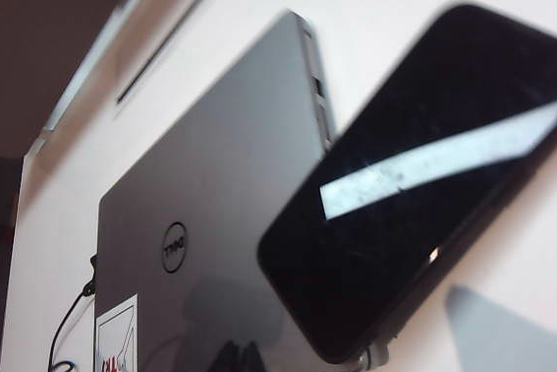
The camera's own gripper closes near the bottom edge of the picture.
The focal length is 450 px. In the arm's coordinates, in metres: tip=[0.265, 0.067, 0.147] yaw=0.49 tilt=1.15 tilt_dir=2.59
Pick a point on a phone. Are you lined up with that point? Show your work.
Phone: pixel (417, 179)
Spot straight below the gripper: (508, 363)
Gap right in the image ≈ -0.016 m
Gap up in the image ≈ 0.073 m
Image right, in the arm's axes = (cos(yaw), sin(yaw)) = (cos(0.49), sin(0.49)) = (0.882, 0.471)
Image up, in the arm's axes = (-sin(yaw), cos(yaw)) = (-0.471, 0.882)
Move = gap right * image right + gap up * image up = -0.016 * (0.882, 0.471) + 0.073 * (-0.471, 0.882) = (-0.048, 0.057) m
Target = tip + move = (0.265, 0.067) + (-0.048, 0.057) = (0.217, 0.124) m
Distance to move = sqrt((-0.048)^2 + 0.057^2) = 0.075 m
Lined up (within 0.02 m)? 0.075 >= 0.02, so no
